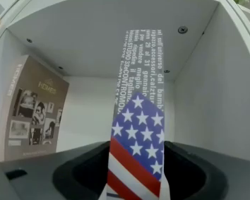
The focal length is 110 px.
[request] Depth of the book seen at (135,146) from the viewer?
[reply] 6.7 cm
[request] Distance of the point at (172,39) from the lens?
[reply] 14.5 cm
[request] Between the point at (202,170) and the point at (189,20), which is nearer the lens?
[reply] the point at (202,170)
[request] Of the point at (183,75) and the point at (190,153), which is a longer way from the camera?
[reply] the point at (183,75)
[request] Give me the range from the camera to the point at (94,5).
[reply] 10.9 cm
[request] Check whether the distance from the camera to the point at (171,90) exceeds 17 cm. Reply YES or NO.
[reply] YES
